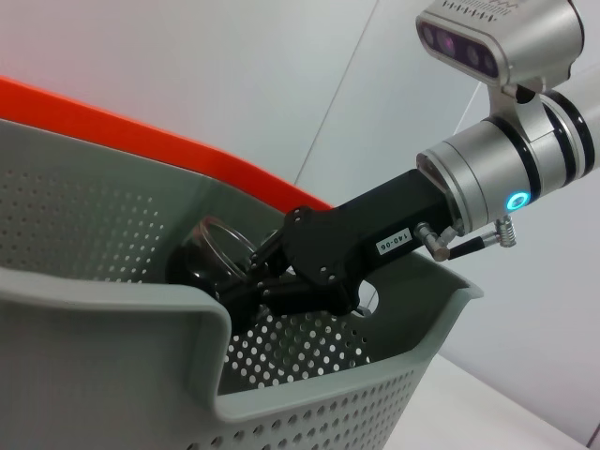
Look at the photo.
Prompt: So how far away from us is the surface at x=286, y=327 in this picture, in mm? Tell me briefly.
Response: 454 mm.

Prompt: So how far away from us is the surface at x=365, y=378 in this picture, in mm? Tell me briefly.
Response: 239 mm.

Prompt: So how far away from us is the surface at x=457, y=432 in this picture, in mm? Tell me briefly.
Response: 637 mm.

Prompt: So how far away from us is the surface at x=257, y=95 in this picture, in mm? Tell me briefly.
Response: 547 mm.

Prompt: So how far away from us is the surface at x=570, y=247 in this picture, in mm? Tell me briefly.
Response: 840 mm.

Prompt: So how far away from us is the surface at x=236, y=37 in this picture, in mm? Tell me briefly.
Response: 495 mm.

Prompt: What is the distance between the camera and the surface at x=397, y=232, in mm? Tell me briefly.
Response: I'd say 333 mm.

Prompt: need distance the surface at x=457, y=432 to the surface at x=257, y=95
(Unit: mm) Tell me briefly.
Response: 424 mm

